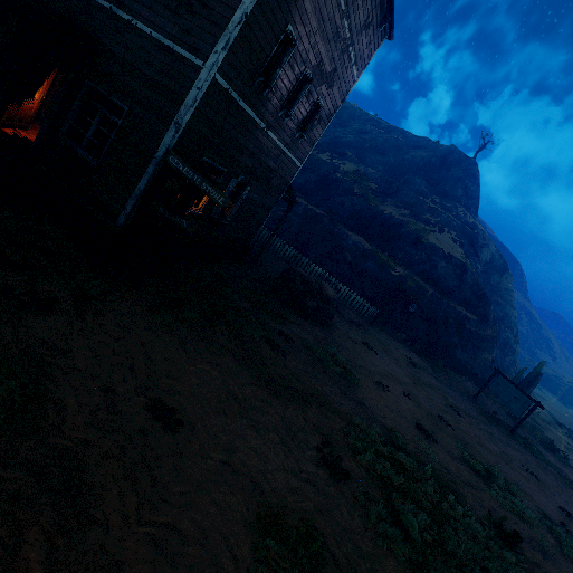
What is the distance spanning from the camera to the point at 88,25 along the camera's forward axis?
26.4ft

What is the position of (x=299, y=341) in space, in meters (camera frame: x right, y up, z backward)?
(0.45, -1.77, -11.90)

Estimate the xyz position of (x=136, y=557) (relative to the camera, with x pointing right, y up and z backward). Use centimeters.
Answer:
(-153, -277, -380)

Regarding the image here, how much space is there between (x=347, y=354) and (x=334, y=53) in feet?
34.3

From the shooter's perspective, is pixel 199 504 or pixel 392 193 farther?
pixel 392 193

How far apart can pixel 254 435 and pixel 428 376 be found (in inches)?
582

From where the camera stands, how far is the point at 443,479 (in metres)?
9.63

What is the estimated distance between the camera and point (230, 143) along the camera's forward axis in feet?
31.6

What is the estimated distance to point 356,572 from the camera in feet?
17.8

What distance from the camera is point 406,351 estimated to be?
20.3m

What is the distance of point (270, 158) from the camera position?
12.1 metres

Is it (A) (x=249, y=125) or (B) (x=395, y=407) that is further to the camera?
(B) (x=395, y=407)

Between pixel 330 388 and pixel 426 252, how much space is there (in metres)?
20.6

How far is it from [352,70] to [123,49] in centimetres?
862

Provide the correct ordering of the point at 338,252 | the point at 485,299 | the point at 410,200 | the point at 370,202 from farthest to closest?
the point at 410,200, the point at 370,202, the point at 485,299, the point at 338,252

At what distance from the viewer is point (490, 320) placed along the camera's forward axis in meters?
27.1

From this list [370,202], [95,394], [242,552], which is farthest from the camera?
[370,202]

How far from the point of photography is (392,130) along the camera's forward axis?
5265cm

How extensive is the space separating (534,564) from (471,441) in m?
5.33

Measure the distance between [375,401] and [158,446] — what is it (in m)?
7.94

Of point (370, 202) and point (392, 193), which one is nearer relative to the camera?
point (370, 202)

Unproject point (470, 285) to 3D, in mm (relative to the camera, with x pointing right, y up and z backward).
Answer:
(14449, 155, -28140)

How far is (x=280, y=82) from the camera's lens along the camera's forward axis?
9720 mm
